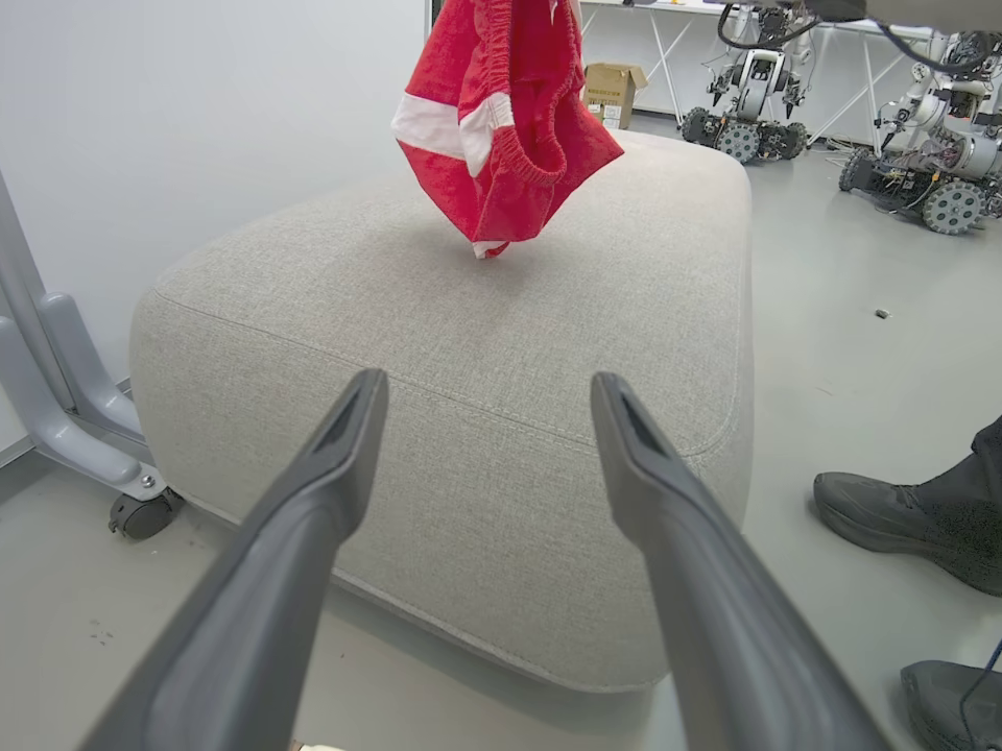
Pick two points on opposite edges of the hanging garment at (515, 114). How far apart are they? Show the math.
Actual size ≈ 13.4 cm
Endpoints: (402, 149), (581, 95)
Apparent size = √((581 − 402)² + (149 − 95)²) = 187 px
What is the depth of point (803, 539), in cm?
67.7
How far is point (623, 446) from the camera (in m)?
0.087
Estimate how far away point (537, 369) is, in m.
0.355
